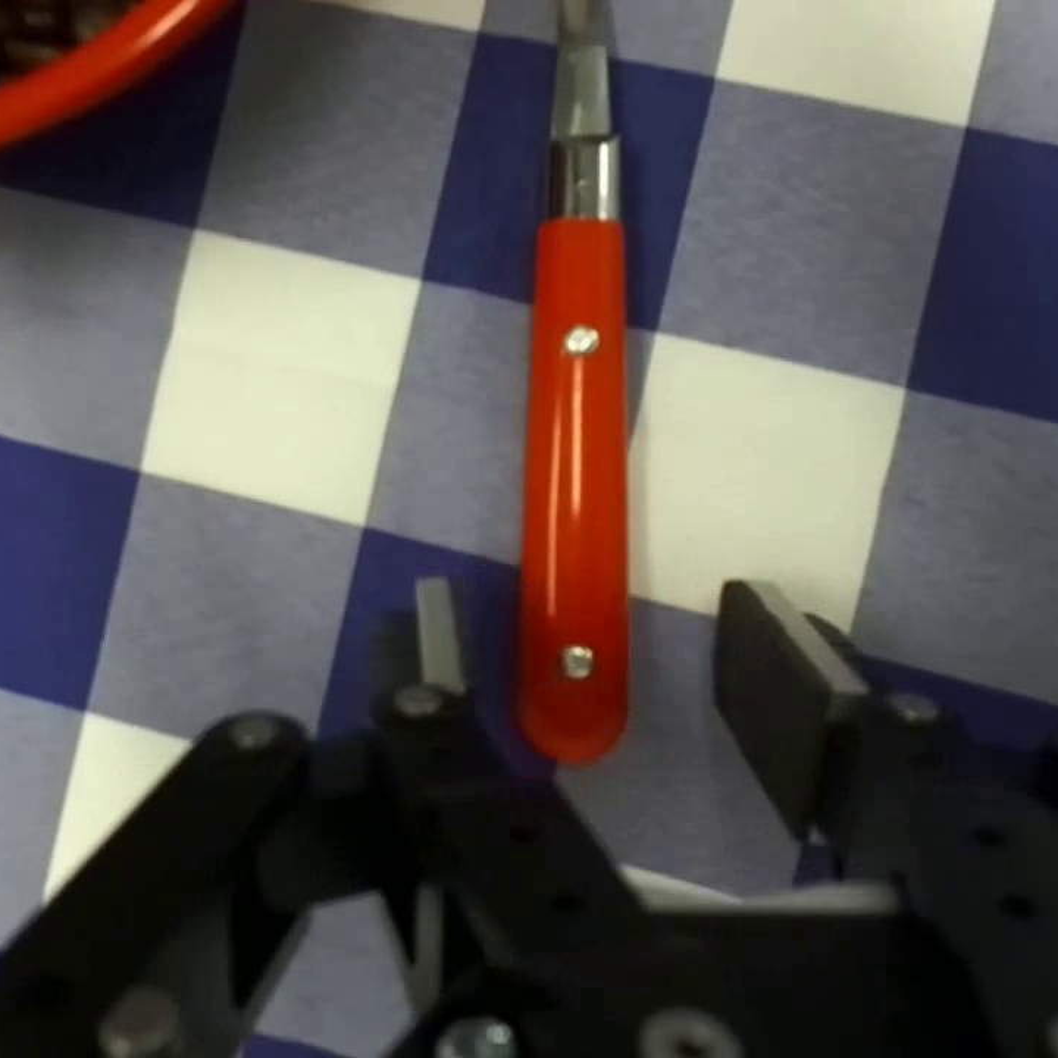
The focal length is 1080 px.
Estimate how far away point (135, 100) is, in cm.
18.8
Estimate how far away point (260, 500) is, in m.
0.18
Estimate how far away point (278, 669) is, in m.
0.18
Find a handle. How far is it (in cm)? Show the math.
Location: (572, 622)
Edges: (570, 761), (585, 221)
Size in the image = √((585 − 570)² + (761 − 221)²) = 540 px
Real size ≈ 8.6 cm
Depth = focal length × real size / size in the image = 1080 × 8.6 / 540 = 17.2 cm
